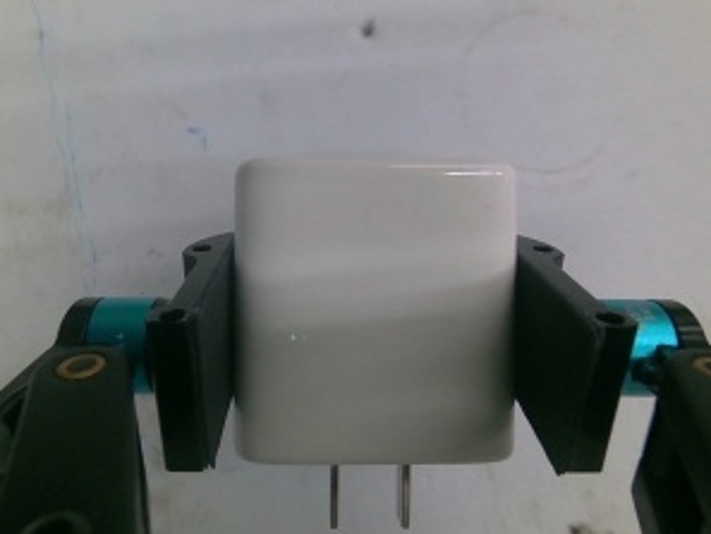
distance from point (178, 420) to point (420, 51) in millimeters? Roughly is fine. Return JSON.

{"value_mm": 129}

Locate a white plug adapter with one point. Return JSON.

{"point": [372, 310]}

